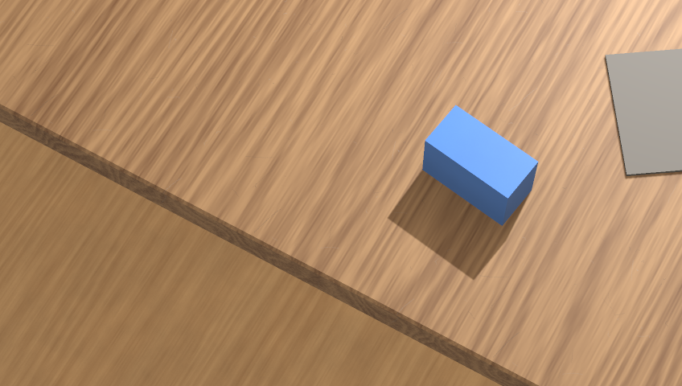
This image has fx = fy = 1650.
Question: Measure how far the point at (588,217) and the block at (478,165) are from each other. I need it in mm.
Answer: 87 millimetres

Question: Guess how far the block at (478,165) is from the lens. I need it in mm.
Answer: 1039 millimetres

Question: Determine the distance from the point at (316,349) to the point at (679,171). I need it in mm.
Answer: 673 millimetres

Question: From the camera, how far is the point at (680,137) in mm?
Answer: 1092 millimetres

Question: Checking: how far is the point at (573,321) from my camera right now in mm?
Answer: 1041 millimetres

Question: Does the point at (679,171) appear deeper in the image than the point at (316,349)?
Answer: No

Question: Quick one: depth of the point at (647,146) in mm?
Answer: 1089 millimetres

